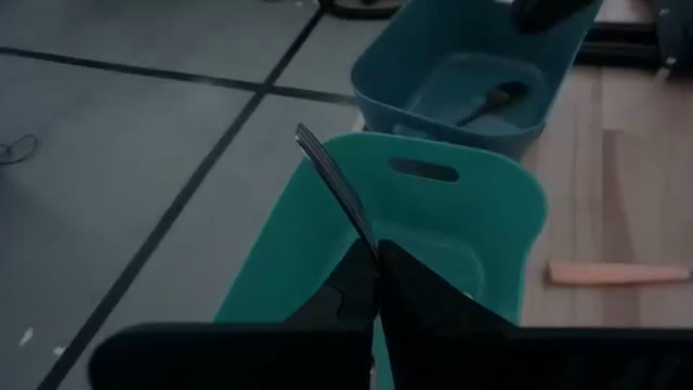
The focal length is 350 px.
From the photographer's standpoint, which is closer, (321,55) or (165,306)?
(165,306)

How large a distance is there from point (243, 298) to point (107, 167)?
1935mm

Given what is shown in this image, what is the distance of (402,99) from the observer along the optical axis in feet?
1.476

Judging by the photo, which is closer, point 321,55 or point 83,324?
point 83,324

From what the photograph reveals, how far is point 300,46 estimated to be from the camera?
213.2 cm

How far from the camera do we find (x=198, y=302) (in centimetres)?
127.3

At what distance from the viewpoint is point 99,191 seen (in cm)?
168.3

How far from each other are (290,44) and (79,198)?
1.421 meters

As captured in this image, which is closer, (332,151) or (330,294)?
(330,294)

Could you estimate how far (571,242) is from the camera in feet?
1.091

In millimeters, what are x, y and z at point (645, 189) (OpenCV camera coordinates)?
(301, -10, 351)

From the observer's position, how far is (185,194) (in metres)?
1.588

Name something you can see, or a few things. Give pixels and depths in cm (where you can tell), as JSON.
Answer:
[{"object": "silver fork", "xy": [329, 178]}, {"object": "dark fork", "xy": [488, 103], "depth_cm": 43.9}]

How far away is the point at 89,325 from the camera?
1.287 meters

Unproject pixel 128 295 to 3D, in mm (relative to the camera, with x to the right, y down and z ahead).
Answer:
(-848, 372, 1335)

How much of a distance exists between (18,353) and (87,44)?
2.282 m

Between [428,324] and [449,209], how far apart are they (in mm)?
267

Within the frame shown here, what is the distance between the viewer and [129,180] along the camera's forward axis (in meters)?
1.695
